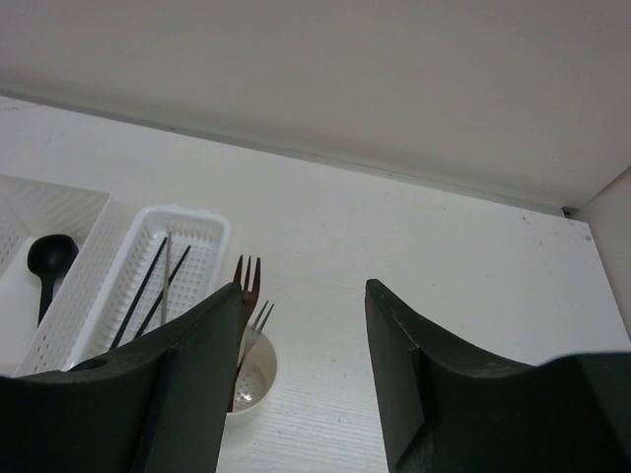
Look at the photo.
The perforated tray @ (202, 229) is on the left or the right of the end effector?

Left

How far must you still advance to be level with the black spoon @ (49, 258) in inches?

6.3 in

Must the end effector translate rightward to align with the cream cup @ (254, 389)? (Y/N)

N

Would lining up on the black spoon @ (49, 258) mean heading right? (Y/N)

N

